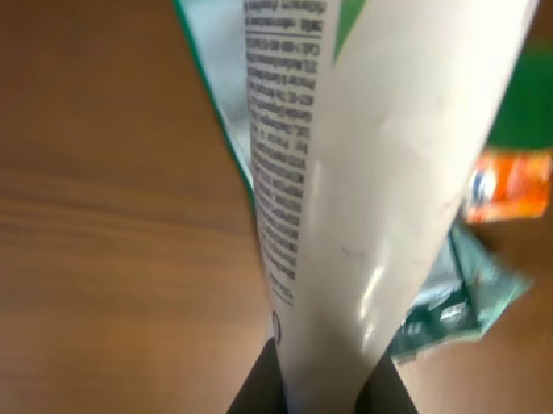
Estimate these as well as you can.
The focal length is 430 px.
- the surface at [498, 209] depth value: 32 cm.
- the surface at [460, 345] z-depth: 37 cm.
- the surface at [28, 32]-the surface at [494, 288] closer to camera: The surface at [28, 32].
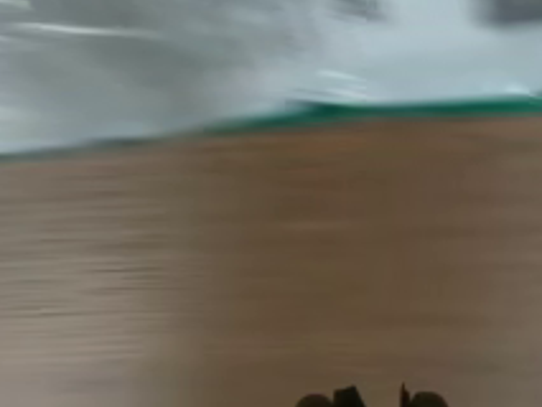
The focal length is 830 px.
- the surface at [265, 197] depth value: 14 cm.
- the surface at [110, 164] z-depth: 14 cm.
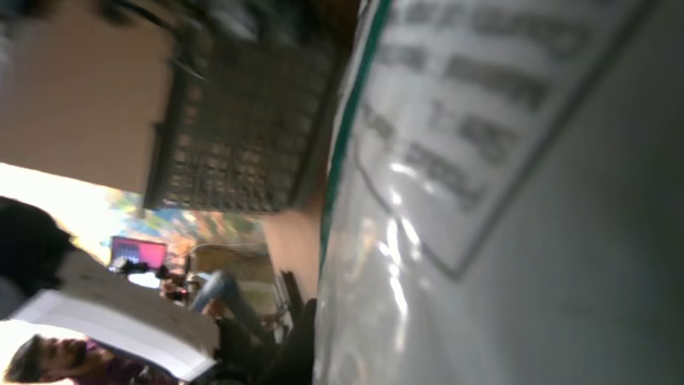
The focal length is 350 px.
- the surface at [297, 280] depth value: 64 cm.
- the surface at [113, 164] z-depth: 85 cm.
